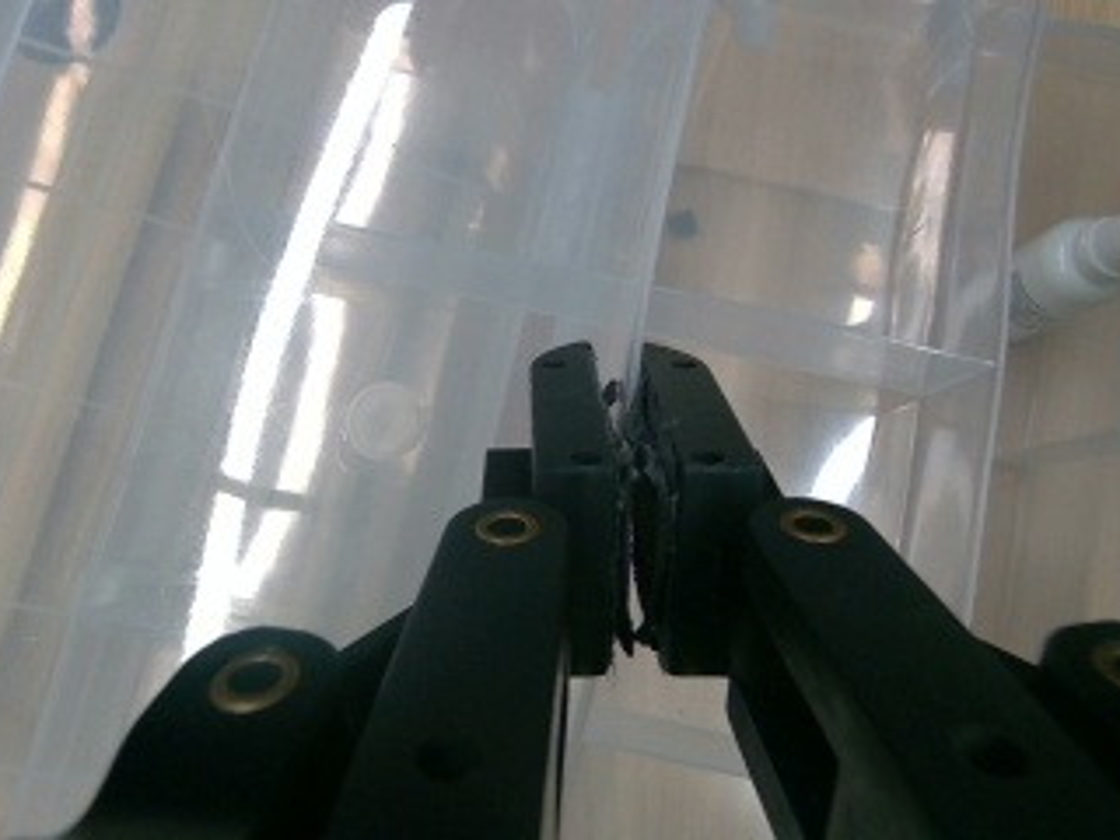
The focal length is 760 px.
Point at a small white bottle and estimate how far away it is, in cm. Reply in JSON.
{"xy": [1097, 257], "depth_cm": 23.5}
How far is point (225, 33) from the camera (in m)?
0.323
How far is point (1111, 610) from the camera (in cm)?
28.3
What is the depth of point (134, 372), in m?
0.298
